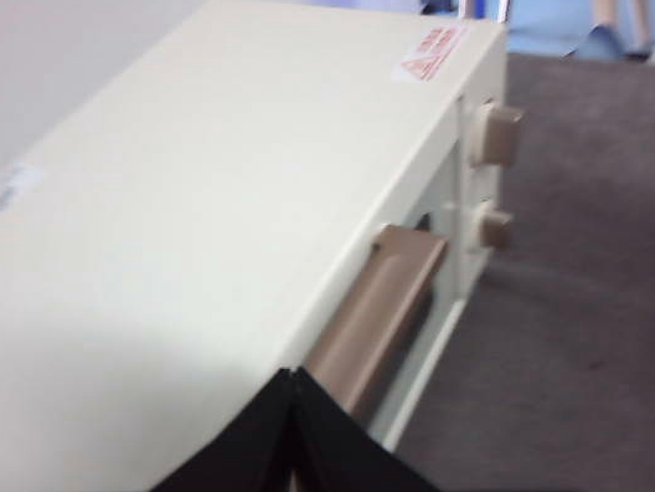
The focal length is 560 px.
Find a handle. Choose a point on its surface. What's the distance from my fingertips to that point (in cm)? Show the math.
Where the fingertips would meet: pixel (295, 408), depth ~ 12.3 cm
Handle: pixel (351, 355), depth ~ 20.2 cm
Ahead = object depth - fingertip depth = 20.2 - 12.3 = 7.9 cm
Right of the fingertips ~ 2.1 cm
Down from the fingertips ~ 0.0 cm
Distance = sqrt(ahead**2 + right**2 + down**2) = sqrt(7.9**2 + 2.1**2 + 0.0**2) = 8.2 cm
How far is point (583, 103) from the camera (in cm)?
55.7
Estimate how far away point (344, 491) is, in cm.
7.9
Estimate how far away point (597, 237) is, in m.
0.447
